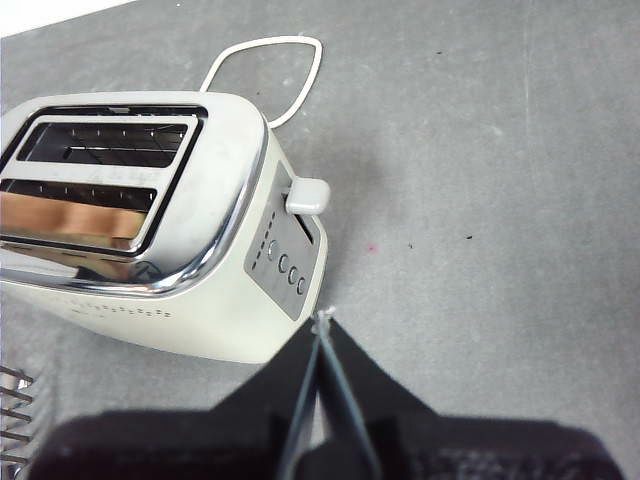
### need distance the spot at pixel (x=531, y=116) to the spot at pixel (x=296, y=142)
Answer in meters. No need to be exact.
0.25 meters

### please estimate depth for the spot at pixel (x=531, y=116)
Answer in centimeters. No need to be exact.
45 centimeters

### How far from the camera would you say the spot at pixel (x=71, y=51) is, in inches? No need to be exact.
29 inches

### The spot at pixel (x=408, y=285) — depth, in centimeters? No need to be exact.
40 centimeters

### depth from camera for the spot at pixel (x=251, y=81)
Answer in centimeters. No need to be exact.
58 centimeters

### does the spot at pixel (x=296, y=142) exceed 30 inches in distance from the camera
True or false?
False

